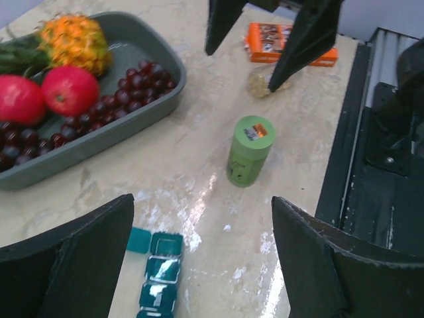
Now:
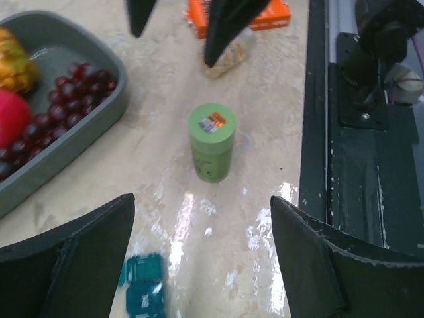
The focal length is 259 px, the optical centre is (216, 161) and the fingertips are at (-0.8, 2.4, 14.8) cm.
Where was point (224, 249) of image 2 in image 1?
[238, 246]
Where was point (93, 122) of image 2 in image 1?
[150, 111]
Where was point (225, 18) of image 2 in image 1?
[295, 55]
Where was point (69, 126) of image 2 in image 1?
[129, 111]
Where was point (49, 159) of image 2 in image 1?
[107, 134]
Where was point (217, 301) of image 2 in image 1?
[223, 290]
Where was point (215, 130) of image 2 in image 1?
[256, 138]
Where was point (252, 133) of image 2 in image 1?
[283, 152]
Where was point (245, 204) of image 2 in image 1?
[264, 212]
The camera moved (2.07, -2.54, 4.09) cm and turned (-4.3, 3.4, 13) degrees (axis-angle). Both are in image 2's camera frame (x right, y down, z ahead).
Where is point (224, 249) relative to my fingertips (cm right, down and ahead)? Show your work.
Same point in image 1: (238, 246)
Lens distortion: small
Corrected for the turn = (238, 246) rotated by (4.3, -3.4, -13) degrees = (238, 220)
Parallax in y = 220 − 249 = -29 px
Pixels from centre = 220 − 161 = 59 px
Depth = (focal length × move down − pixels from centre × move ahead) / parallax = (259 × (-2.54) − 59 × 4.09) / (-29) = (-657.86 − 241.31) / (-29) = -899.17 / (-29) = 31.0 cm
Right of the camera = (x − centre x) × depth / focal length = (224 − 216) × 31.0 / 259 = 1.0 cm
Down from the camera = (y − centre y) × depth / focal length = (249 − 161) × 31.0 / 259 = 10.5 cm
From the fingertips = (right, down, depth) − fingertips = (1.0, 10.5, 31.0) − (-0.8, 2.4, 14.8) = (1.8, 8.1, 16.2) cm
Between the fingers? no
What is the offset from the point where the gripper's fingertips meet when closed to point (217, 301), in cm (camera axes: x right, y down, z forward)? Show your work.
Same point in image 1: (223, 290)
Lens distortion: small
Corrected for the turn = (223, 290) rotated by (4.3, -3.4, -13) degrees = (233, 263)
Parallax in y = 263 − 301 = -38 px
Pixels from centre = 263 − 161 = 102 px
Depth = (focal length × move down − pixels from centre × move ahead) / parallax = (259 × (-2.54) − 102 × 4.09) / (-38) = (-657.86 − 417.18) / (-38) = -1075.04 / (-38) = 28.3 cm
Right of the camera ≈ 0.2 cm
Down from the camera ≈ 15.5 cm
From the fingertips = (right, down, depth) − fingertips = (0.2, 15.5, 28.3) − (-0.8, 2.4, 14.8) = (1.0, 13.1, 13.5) cm
Between the fingers? no
